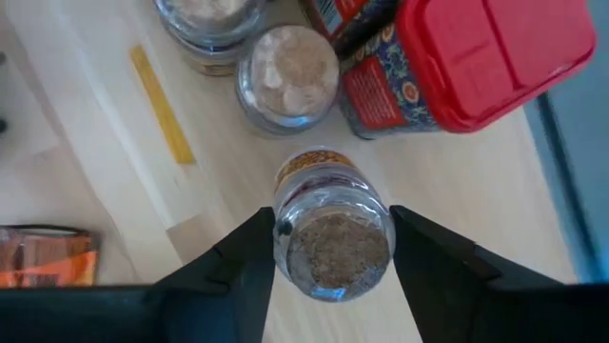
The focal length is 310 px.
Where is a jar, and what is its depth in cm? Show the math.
Pixel: (333, 232)
Opposite edges: (276, 224), (393, 224)
Span in pixels = 393 − 276 = 117 px
Actual span ≈ 3.5 cm
Depth = focal length × actual span ÷ span in pixels = 310 × 3.5 ÷ 117 = 9.3 cm
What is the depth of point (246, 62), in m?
0.10
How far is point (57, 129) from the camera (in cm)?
26.9
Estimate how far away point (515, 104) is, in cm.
9.8
